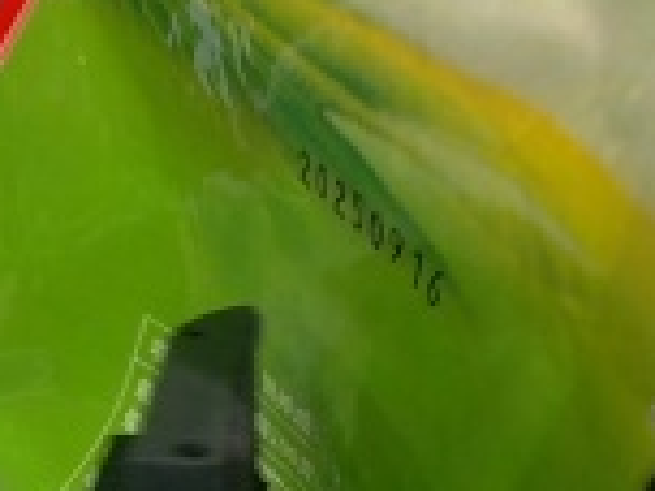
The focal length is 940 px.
is the spot at (58, 402) more distant from the lens than the spot at (377, 299)
Write 1 for yes and 0 for no.
Answer: 1
How far from the camera would you say the spot at (221, 437) is? Use millimetres.
Answer: 80
Work out how far the spot at (359, 432) is from the camera's viewpoint. Use millimetres.
Answer: 90
